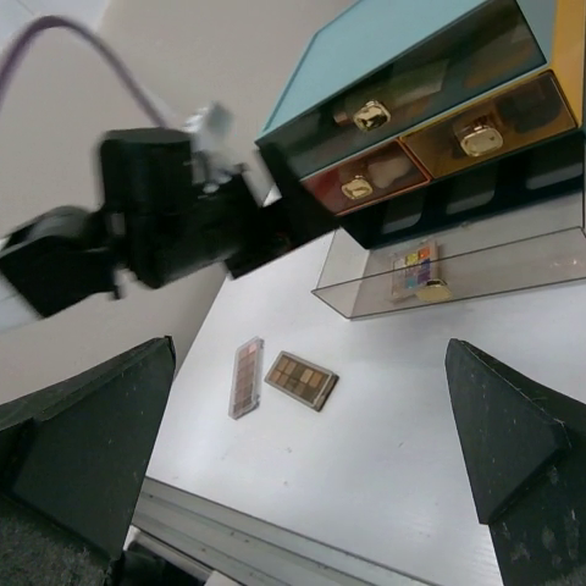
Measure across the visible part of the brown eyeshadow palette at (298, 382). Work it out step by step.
True size ≈ 5.0 cm
Endpoints: (292, 395), (310, 362)
Size in pixels = √((310 − 292)² + (395 − 362)²) = 38 px
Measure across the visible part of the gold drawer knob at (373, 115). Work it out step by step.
True size ≈ 3.6 cm
Endpoints: (360, 129), (384, 105)
Size in pixels = √((384 − 360)² + (129 − 105)²) = 34 px
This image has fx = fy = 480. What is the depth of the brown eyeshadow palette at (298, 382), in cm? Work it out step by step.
Distance from the camera = focal length × true size / size in pixels = 480 × 5.0 / 38 = 63.2 cm
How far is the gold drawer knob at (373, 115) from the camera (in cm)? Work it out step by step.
Distance from the camera = focal length × true size / size in pixels = 480 × 3.6 / 34 = 50.8 cm
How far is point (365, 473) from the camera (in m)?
0.494
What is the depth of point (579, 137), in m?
0.456
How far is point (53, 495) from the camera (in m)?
0.085
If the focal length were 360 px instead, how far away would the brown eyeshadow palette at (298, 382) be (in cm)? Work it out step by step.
Distance from the camera = focal length × true size / size in pixels = 360 × 5.0 / 38 = 47.4 cm
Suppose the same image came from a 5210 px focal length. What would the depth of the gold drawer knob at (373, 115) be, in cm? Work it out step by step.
Distance from the camera = focal length × true size / size in pixels = 5210 × 3.6 / 34 = 551.6 cm
